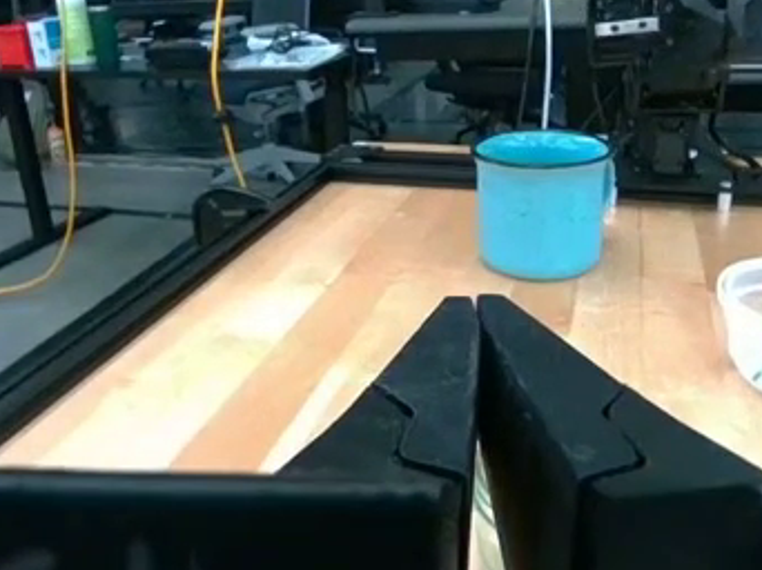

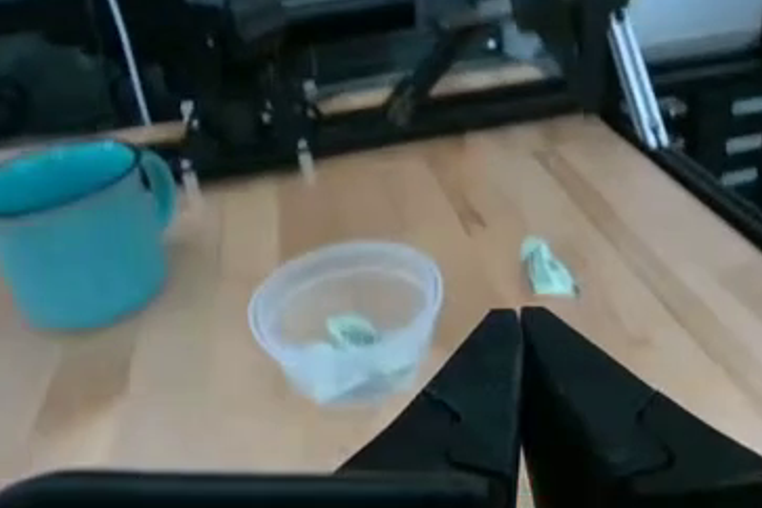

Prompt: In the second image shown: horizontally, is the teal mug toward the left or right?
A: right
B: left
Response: B

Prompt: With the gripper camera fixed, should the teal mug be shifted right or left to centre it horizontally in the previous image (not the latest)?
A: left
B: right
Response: A

